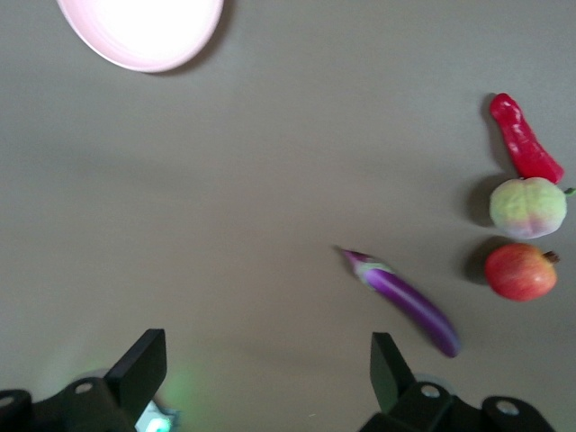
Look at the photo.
<question>Before the grasp: does the purple eggplant at column 406, row 301 fit within a 2 inches grip aperture?
[a] Yes [b] No</question>
<answer>a</answer>
<question>I want to know how far the purple eggplant at column 406, row 301 is from the camera.
[a] 46.5 inches [b] 12.8 inches [c] 19.7 inches [d] 30.3 inches</question>
<answer>c</answer>
